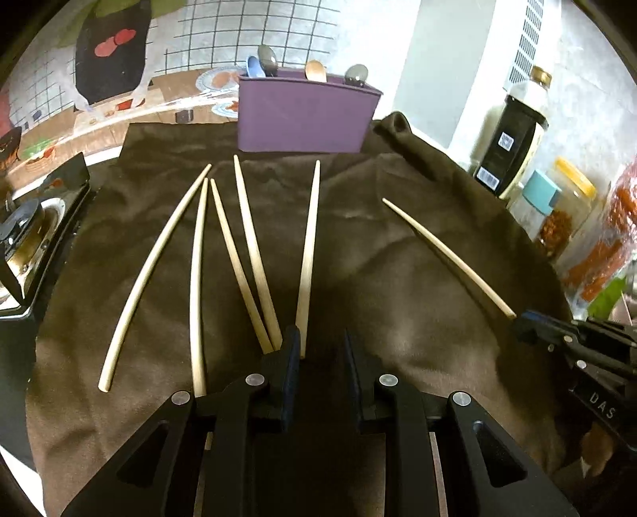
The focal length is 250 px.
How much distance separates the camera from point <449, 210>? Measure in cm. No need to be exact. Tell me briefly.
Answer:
Roughly 27 cm from the viewpoint.
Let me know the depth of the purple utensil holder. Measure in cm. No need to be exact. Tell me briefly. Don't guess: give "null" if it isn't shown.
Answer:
Around 26 cm.
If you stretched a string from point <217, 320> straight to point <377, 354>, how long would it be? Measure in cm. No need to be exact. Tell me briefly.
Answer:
Roughly 10 cm.
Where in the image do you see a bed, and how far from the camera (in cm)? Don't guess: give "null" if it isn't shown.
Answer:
null
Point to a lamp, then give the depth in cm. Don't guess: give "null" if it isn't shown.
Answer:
null
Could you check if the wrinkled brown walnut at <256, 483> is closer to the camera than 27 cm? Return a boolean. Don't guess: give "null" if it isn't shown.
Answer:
null
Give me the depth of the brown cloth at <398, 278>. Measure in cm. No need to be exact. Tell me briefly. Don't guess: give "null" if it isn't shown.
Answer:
Close to 18 cm.
